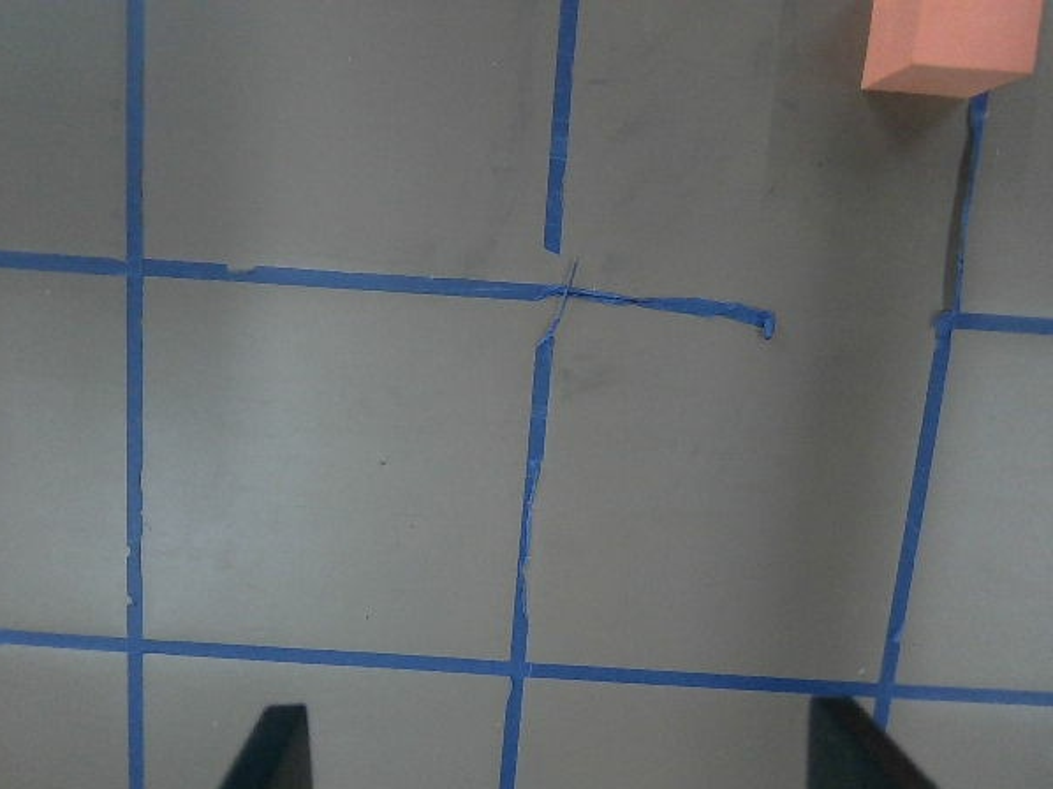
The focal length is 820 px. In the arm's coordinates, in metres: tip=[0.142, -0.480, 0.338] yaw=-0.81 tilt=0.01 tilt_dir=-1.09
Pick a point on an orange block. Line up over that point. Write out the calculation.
Orange block: pixel (949, 48)
Going straight down, the gripper lands at: (514, 461)
Offset right in the image ≈ 0.221 m
Offset up in the image ≈ 0.213 m
Image right, in the arm's axes = (cos(yaw), sin(yaw)) = (cos(-0.81), sin(-0.81)) = (0.689, -0.724)
Image up, in the arm's axes = (-sin(yaw), cos(yaw)) = (0.724, 0.689)
Move = offset right · image right + offset up · image up = 0.221 · (0.689, -0.724) + 0.213 · (0.724, 0.689) = (0.306, -0.013) m
Target = tip + move = (0.142, -0.480) + (0.306, -0.013) = (0.448, -0.493) m
Distance to move = √(0.306² + (-0.013)²) = 0.306 m
Already lined up (within 0.02 m)? 0.306 ≥ 0.02, so no
